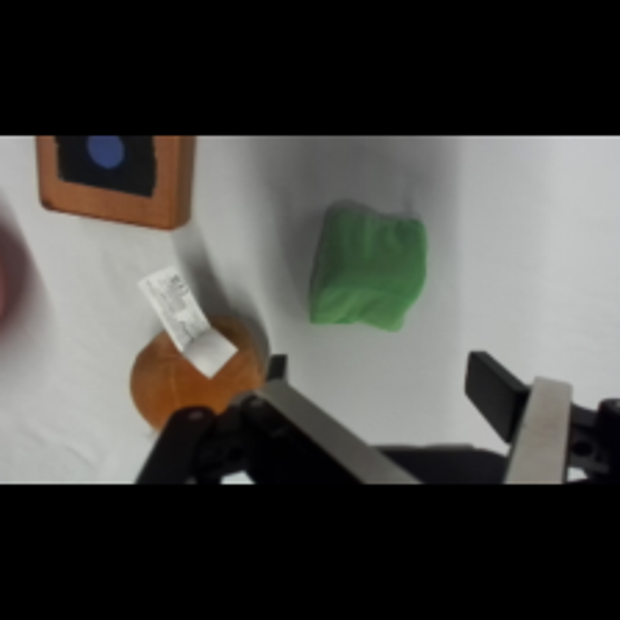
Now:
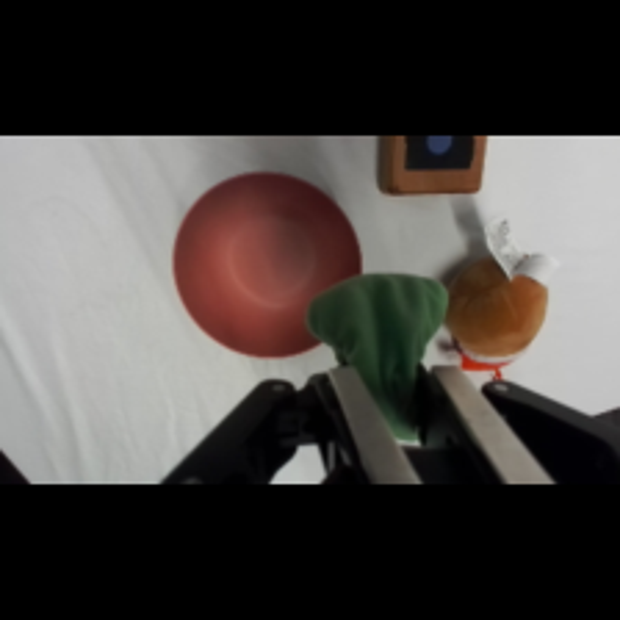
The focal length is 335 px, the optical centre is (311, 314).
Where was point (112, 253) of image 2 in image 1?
out of view
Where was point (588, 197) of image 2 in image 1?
hidden
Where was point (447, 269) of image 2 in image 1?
hidden
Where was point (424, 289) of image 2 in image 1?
moved
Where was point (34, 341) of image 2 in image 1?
out of view
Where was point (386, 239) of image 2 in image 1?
[87, 266]
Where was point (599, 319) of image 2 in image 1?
[363, 413]
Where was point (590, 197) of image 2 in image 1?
hidden
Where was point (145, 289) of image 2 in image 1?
out of view
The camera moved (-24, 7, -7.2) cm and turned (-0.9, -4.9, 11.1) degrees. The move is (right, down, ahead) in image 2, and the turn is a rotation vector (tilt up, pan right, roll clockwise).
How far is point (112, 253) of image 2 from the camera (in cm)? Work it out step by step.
In image 1: out of view, so can't triangulate
Estimated depth ≈ 35.4 cm
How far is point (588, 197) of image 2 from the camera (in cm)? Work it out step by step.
In image 1: hidden, so can't triangulate
Estimated depth ≈ 34.4 cm
